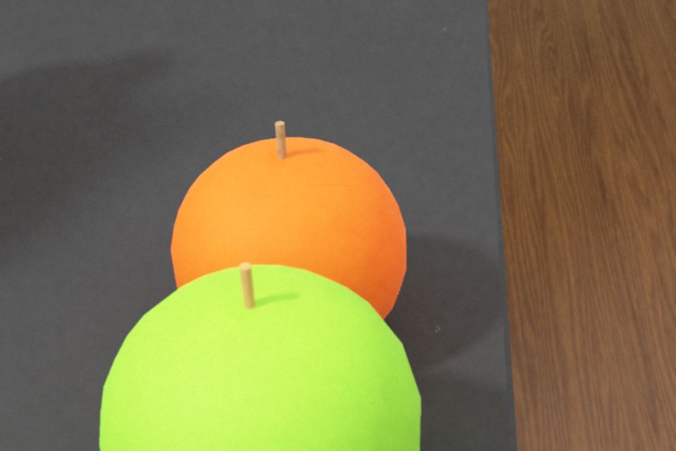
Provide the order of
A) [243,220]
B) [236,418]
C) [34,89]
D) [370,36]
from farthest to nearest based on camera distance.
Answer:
[370,36], [34,89], [243,220], [236,418]

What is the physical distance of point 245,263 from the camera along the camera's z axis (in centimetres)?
20.9

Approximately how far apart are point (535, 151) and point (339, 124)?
1.546 m

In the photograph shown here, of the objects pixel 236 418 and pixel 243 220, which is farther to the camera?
pixel 243 220

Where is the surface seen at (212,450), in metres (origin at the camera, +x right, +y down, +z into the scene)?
(-0.024, 0.043, 0.197)

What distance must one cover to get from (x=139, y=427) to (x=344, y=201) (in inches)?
3.41

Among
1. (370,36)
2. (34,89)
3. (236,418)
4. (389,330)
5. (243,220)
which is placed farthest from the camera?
(370,36)

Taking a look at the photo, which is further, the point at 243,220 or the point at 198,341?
the point at 243,220

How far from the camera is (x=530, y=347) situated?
146.2cm

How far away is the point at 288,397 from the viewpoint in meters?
0.199

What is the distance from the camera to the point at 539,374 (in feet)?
4.640

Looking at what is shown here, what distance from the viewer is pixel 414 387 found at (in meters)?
0.225

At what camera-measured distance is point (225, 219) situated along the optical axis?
0.865ft

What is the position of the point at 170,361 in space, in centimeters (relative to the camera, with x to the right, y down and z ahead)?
(-3.4, 2.7, 20.7)

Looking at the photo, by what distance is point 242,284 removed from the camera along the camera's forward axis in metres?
0.209

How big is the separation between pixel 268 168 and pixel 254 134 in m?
0.143

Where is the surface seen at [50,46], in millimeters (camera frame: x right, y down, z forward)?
(-137, -85, 492)

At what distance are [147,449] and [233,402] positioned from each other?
0.067ft

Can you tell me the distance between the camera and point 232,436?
19.7cm

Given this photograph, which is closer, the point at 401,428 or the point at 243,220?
the point at 401,428

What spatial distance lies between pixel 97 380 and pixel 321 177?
3.53 inches

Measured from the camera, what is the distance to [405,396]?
21.7cm

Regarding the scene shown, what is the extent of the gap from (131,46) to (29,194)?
0.433 ft
